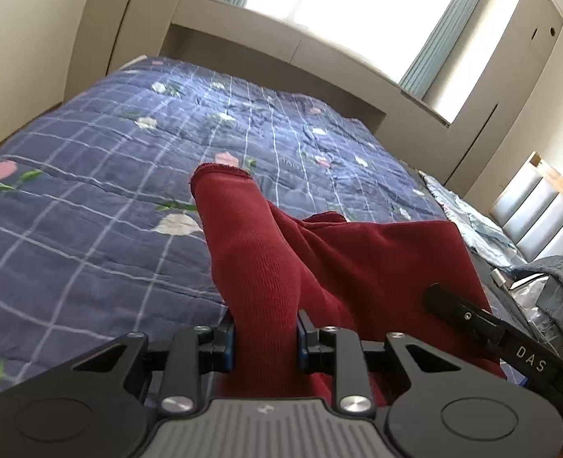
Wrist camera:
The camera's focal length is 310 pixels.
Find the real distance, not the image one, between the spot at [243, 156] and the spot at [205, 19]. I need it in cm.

131.5

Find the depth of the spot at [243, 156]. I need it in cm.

54.9

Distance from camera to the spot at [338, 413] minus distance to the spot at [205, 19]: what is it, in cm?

-126.5

